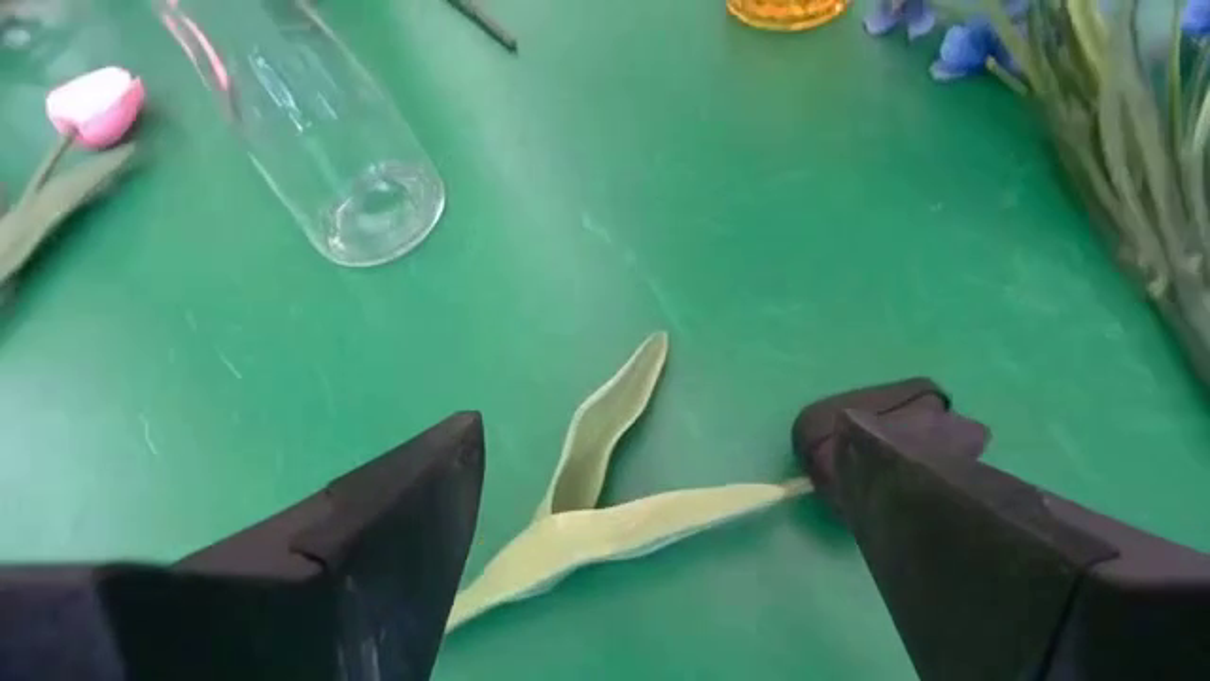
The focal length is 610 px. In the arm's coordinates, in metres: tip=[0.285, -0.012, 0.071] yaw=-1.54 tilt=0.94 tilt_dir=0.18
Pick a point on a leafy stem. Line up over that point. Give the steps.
Leafy stem: at (605, 511)
Going straight down, the gripper lands at: (688, 523)
Offset right in the picture ≈ -0.022 m
Offset up in the picture ≈ 0.005 m
Picture right, in the arm's axes = (cos(yaw), sin(yaw)) = (cos(-1.54), sin(-1.54)) = (0.031, -1.000)
Picture up, in the arm's axes = (-sin(yaw), cos(yaw)) = (1.000, 0.031)
Move = offset right × picture right + offset up × picture up = -0.022 × (0.031, -1.000) + 0.005 × (1.000, 0.031) = (0.004, 0.022) m
New position = tip + move = (0.285, -0.012) + (0.004, 0.022) = (0.289, 0.010) m
Distance to move = √(0.004² + 0.022²) = 0.022 m
Lined up already (within 0.02 m)? 0.022 ≥ 0.02, so no
